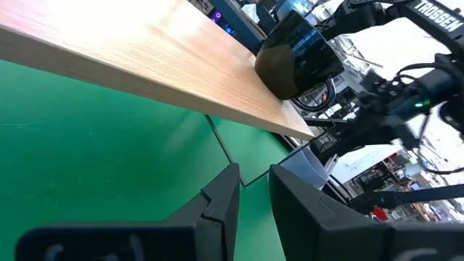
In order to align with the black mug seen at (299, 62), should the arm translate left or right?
right
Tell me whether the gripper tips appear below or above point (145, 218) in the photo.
above
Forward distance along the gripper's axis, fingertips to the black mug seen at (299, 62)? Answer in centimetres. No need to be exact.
~21 centimetres
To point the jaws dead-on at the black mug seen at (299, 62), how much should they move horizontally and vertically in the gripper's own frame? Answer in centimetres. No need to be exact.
right by 7 centimetres / up by 4 centimetres
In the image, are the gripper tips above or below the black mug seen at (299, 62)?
below
